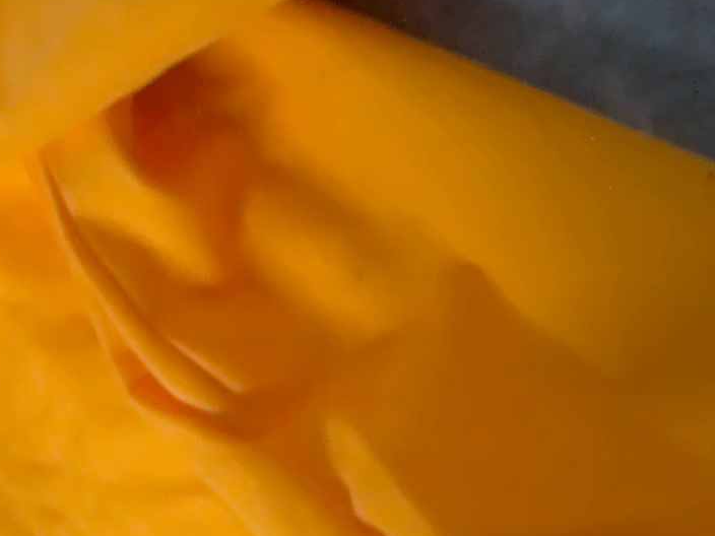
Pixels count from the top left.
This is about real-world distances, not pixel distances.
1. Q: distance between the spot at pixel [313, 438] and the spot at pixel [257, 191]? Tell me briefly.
Approximately 4.2cm.
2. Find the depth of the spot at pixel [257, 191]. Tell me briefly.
12.5cm.
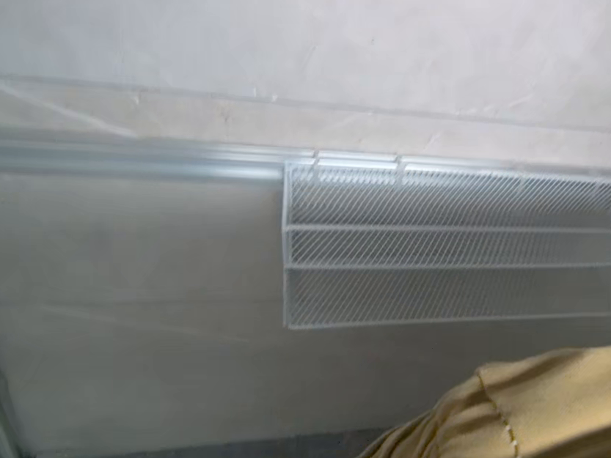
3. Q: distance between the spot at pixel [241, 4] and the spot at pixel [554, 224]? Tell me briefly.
Approximately 42.2cm.
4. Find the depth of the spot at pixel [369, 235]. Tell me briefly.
51.9cm.
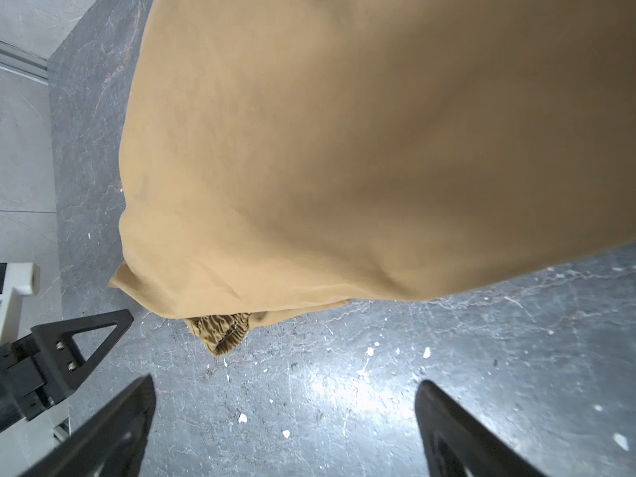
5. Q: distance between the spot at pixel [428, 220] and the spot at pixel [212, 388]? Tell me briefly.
Approximately 26.8cm.
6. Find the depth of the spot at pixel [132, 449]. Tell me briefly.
7.5cm.
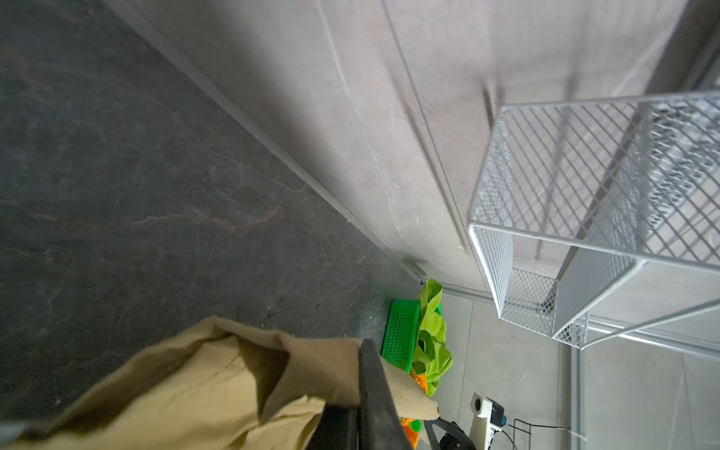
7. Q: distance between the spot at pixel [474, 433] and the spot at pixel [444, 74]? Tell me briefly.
Approximately 55.8cm.
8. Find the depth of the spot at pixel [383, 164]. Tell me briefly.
35.9cm.
